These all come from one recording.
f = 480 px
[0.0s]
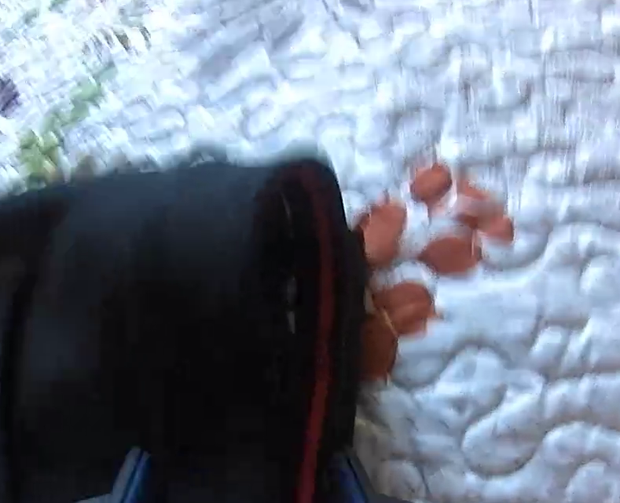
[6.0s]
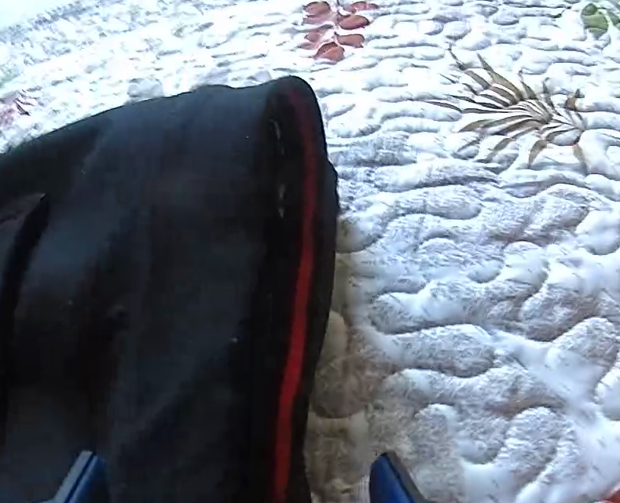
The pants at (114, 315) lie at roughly 125 mm from the camera.
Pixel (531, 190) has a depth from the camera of 198 mm.
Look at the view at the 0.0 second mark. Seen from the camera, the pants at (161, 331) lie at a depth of 123 mm.
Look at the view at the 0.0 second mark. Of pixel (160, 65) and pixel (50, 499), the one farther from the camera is pixel (160, 65).
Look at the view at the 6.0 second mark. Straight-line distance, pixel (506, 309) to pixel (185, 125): 127 mm.
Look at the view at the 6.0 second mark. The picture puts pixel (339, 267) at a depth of 192 mm.
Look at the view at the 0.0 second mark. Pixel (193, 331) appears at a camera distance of 122 mm.
